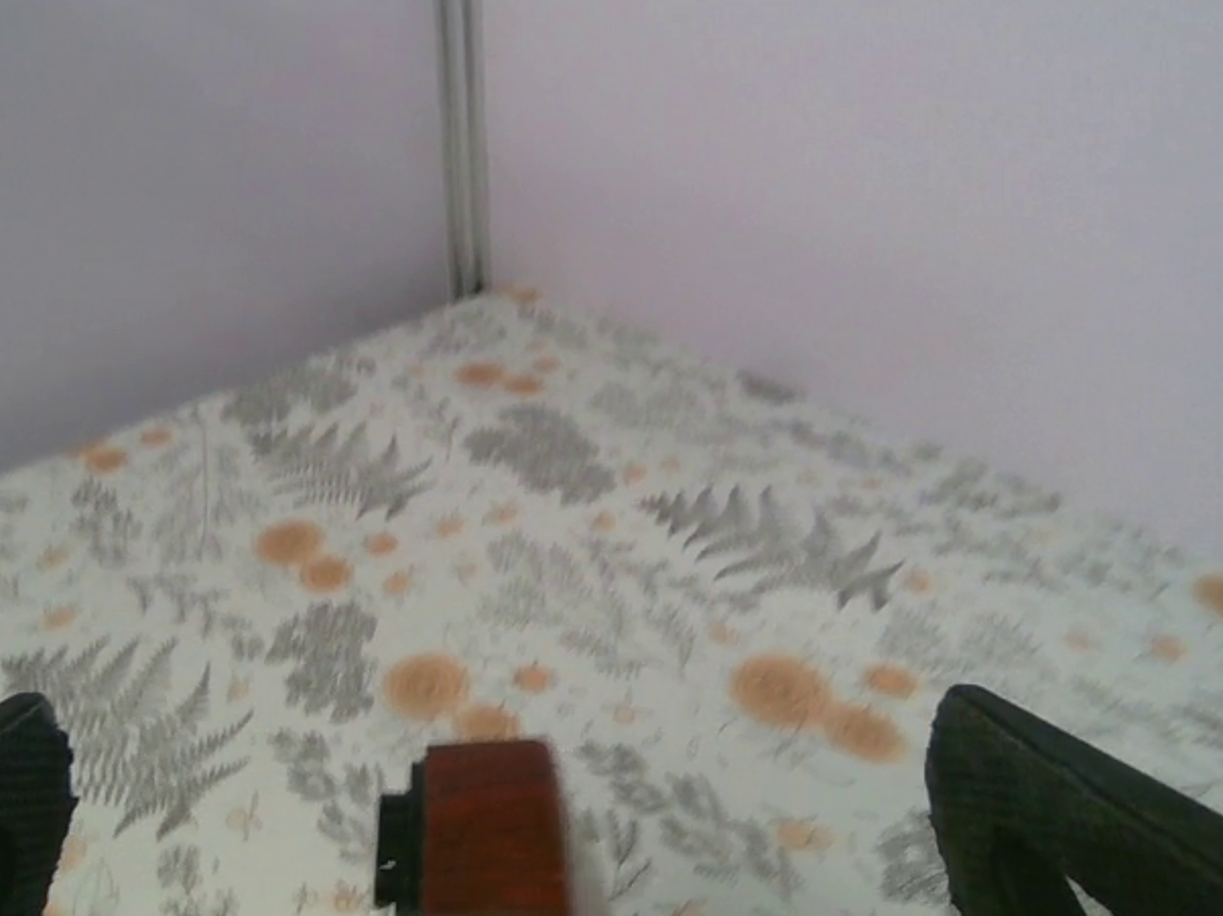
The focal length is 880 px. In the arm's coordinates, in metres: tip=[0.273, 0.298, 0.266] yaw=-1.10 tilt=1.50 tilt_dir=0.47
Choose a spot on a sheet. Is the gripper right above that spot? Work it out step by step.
Sheet: pixel (519, 529)
Going straight down, the gripper lands: below the image
Error right in the image: about 0.000 m
Error up in the image: about 0.373 m
Image right, in the arm's axes = (cos(yaw), sin(yaw)) = (cos(-1.10), sin(-1.10)) = (0.454, -0.891)
Image up, in the arm's axes = (-sin(yaw), cos(yaw)) = (0.891, 0.454)
Move = error right * image right + error up * image up = 0.000 * (0.454, -0.891) + 0.373 * (0.891, 0.454) = (0.332, 0.169) m
New position = tip + move = (0.273, 0.298) + (0.332, 0.169) = (0.605, 0.467) m
Distance to move = sqrt(0.332^2 + 0.169^2) = 0.373 m
Lined up (within 0.02 m)? 0.373 >= 0.02, so no
